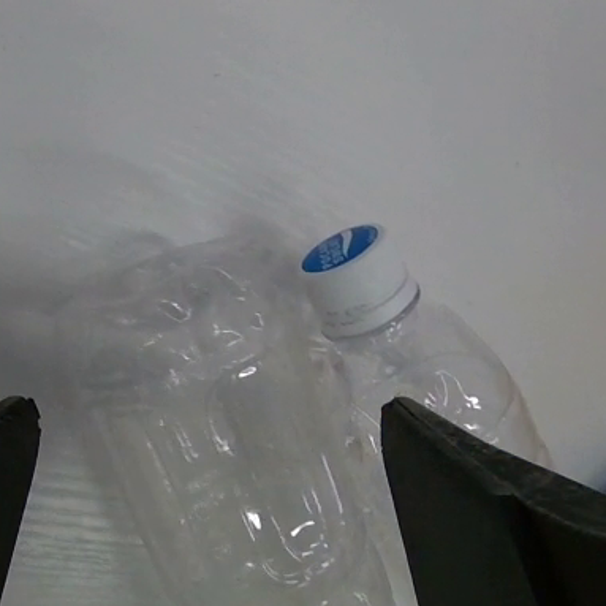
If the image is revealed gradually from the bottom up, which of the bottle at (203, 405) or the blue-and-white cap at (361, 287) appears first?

The bottle.

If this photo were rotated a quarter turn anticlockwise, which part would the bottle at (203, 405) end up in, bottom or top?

Bottom.

